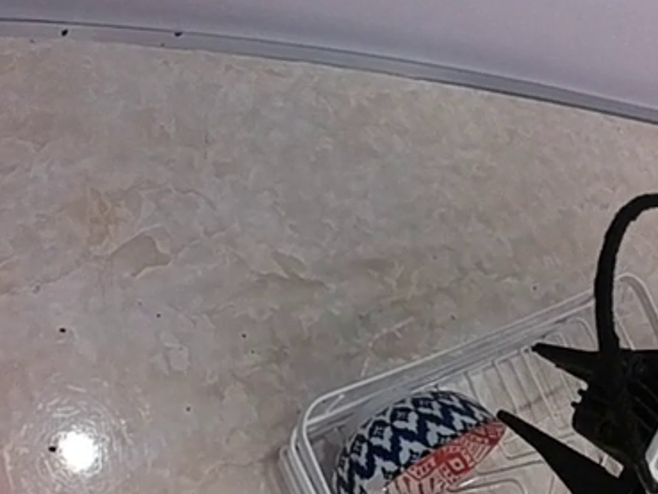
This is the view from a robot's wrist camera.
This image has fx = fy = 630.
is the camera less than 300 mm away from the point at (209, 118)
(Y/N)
N
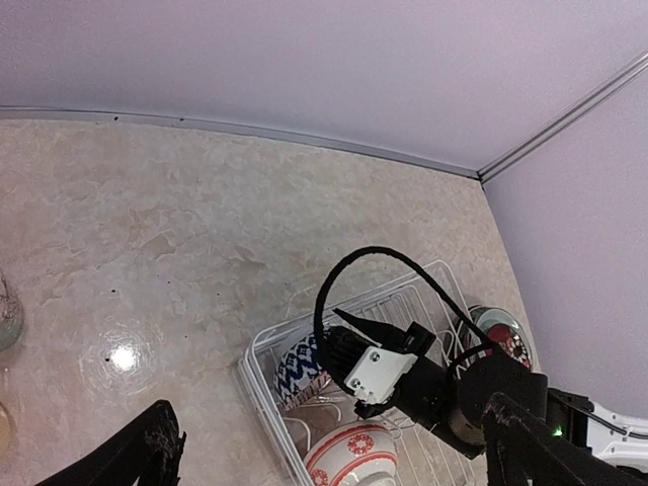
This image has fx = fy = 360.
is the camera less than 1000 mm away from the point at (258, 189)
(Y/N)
Y
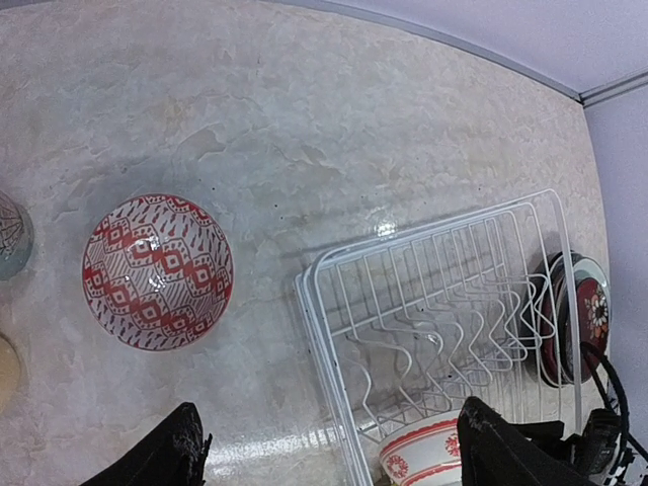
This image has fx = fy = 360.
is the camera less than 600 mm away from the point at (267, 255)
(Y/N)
Y
